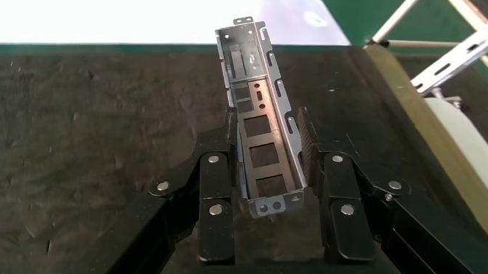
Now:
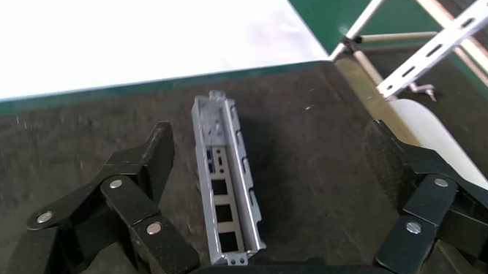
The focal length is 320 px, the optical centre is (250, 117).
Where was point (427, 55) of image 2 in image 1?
[464, 52]
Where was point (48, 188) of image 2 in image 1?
[35, 138]
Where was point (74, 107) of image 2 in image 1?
[75, 58]
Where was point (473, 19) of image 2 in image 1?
out of view
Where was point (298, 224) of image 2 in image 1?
[312, 211]
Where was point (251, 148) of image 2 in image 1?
hidden
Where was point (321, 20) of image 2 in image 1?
[346, 25]
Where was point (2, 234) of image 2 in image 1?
out of view
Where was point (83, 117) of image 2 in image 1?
[84, 69]
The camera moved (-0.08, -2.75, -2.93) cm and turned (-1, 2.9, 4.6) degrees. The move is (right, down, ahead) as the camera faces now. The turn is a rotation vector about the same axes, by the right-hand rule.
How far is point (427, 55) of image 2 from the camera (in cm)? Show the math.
Same point in image 1: (464, 52)
Lens distortion: small
With the camera's turn undone = (464, 52) rotated by (1, -2.9, -4.6) degrees = (436, 32)
Parallax in y = 32 - 55 = -23 px
Pixels from centre = 32 - 117 = -85 px
Depth = (focal length * move down - pixels from centre * move ahead) / parallax = (320 * (-2.75) - (-85) * (-2.93)) / (-23) = (-880 - 249.05) / (-23) = -1129.05 / (-23) = 49.1 cm
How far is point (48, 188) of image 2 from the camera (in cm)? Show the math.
Same point in image 1: (35, 138)
Lens distortion: small
With the camera's turn undone = (35, 138) rotated by (1, -2.9, -4.6) degrees = (13, 151)
Parallax in y = 151 - 188 = -37 px
Pixels from centre = 151 - 117 = 34 px
Depth = (focal length * move down - pixels from centre * move ahead) / parallax = (320 * (-2.75) - 34 * (-2.93)) / (-37) = (-880 - (-99.62)) / (-37) = -780.38 / (-37) = 21.1 cm
